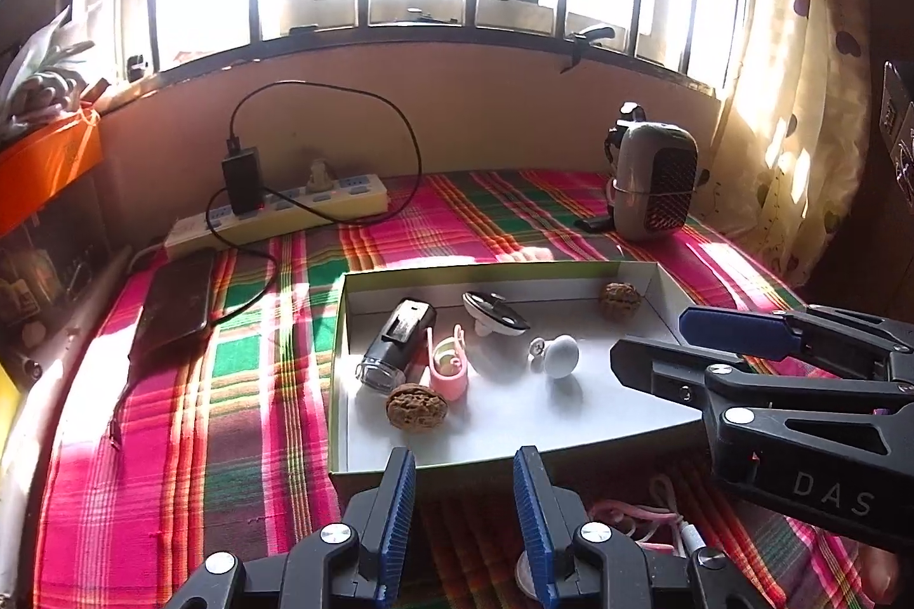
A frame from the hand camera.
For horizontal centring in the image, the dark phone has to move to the right.
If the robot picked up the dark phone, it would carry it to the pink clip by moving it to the right in the frame.
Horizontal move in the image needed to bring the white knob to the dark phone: left.
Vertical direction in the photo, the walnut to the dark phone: up.
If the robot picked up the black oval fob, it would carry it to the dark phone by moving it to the left in the frame.
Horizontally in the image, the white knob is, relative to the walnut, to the right.
